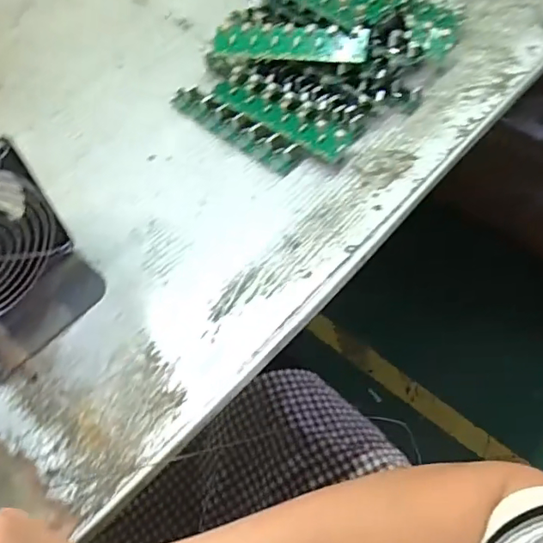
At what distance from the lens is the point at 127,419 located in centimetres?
34.0

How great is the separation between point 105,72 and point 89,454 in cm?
36.5

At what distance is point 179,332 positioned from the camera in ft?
1.216

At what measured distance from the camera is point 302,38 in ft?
1.482

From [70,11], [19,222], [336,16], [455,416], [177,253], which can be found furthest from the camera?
[455,416]

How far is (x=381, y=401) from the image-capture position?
1.026 m

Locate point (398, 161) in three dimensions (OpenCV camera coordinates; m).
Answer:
(0.109, -0.094, 0.448)

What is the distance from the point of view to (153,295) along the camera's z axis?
388 millimetres

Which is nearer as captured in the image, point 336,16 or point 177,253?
point 177,253

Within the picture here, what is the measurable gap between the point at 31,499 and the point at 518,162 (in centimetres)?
102.4

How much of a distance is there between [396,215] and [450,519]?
23.1cm

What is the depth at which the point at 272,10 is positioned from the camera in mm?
494

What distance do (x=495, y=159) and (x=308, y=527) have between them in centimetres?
96.5

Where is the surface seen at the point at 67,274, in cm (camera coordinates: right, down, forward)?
(-15.5, 0.2, 39.6)

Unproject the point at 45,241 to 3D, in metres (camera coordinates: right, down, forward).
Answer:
(-0.163, -0.021, 0.373)

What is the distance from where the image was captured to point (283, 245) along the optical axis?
1.338 ft

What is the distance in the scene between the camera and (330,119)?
0.455m

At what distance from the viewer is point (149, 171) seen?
448 mm

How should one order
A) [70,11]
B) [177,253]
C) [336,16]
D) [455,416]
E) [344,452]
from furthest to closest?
[455,416] → [70,11] → [344,452] → [336,16] → [177,253]

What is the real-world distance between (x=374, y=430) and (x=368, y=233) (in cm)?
24.4

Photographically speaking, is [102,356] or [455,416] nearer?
[102,356]

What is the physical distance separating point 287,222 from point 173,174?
110mm

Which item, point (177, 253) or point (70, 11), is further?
point (70, 11)
